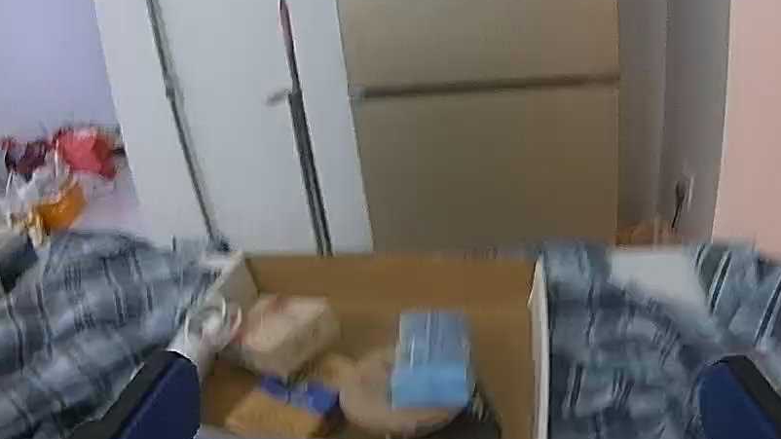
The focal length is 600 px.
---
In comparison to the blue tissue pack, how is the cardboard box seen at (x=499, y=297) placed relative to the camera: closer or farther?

Farther.

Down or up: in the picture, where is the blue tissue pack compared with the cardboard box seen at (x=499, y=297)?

Down.

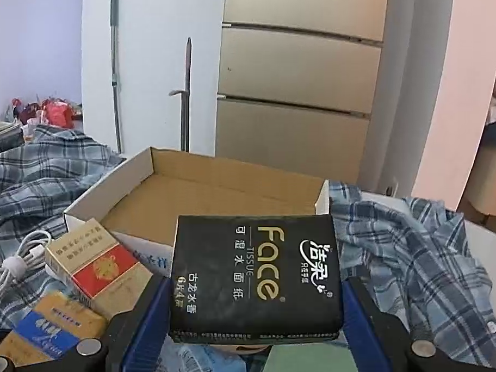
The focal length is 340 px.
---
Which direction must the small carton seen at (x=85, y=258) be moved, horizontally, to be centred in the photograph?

Right.

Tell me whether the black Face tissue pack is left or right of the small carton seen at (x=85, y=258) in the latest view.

Right.

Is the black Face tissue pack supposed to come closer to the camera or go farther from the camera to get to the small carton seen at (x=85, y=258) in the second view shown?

Farther.

